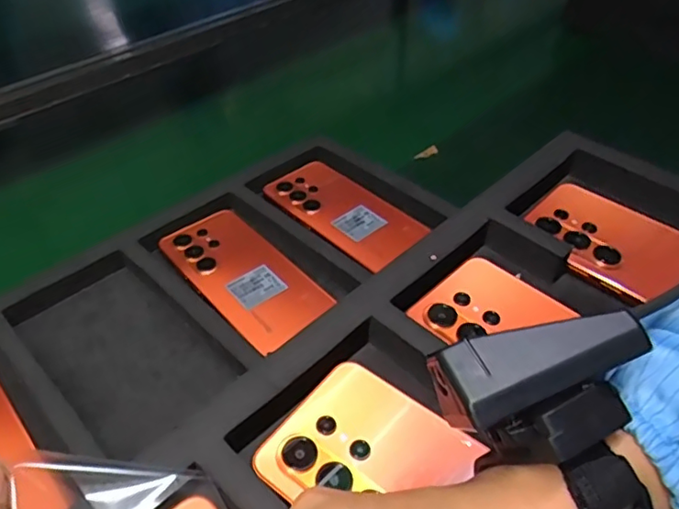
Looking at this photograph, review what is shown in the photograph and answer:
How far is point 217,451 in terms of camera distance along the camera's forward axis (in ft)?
0.802

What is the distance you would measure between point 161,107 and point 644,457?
76.99 inches

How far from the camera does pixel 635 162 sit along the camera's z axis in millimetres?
412

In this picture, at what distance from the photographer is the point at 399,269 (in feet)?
1.057

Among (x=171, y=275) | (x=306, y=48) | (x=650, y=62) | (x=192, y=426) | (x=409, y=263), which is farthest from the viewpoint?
(x=306, y=48)

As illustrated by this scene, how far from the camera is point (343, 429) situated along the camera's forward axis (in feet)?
0.883

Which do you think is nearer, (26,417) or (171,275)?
(26,417)

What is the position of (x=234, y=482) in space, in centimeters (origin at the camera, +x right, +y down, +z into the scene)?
(-4.5, 9.6, 23.6)

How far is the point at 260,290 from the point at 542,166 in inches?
9.06

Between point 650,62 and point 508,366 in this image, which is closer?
point 508,366

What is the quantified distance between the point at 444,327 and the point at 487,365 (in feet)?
0.406

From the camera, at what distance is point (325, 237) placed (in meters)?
0.502

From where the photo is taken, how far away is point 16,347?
0.394 m

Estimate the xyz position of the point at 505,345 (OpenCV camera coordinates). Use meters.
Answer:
(0.057, 0.031, 0.198)

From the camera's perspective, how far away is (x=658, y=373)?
0.206m

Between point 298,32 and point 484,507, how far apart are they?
1.910 m

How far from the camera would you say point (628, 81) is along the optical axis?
89.2 centimetres

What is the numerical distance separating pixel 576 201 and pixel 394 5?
1.646m

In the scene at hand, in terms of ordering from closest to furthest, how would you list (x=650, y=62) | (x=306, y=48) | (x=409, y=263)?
1. (x=409, y=263)
2. (x=650, y=62)
3. (x=306, y=48)

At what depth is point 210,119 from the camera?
2008 mm

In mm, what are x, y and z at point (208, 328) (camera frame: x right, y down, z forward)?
(-97, 55, 415)
